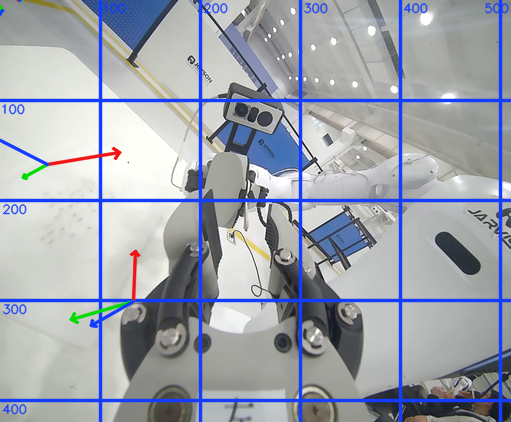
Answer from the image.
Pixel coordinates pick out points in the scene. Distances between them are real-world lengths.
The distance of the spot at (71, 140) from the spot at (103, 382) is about 0.385 m.
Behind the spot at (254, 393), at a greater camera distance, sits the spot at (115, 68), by 1.970 m.
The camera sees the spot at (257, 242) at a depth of 2.512 m.
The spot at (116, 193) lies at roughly 0.354 m from the camera.
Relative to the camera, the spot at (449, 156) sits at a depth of 4.669 m.
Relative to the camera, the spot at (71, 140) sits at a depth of 0.332 m.
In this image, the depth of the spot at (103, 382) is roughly 0.198 m.
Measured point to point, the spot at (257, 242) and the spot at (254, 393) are 2.492 m apart.
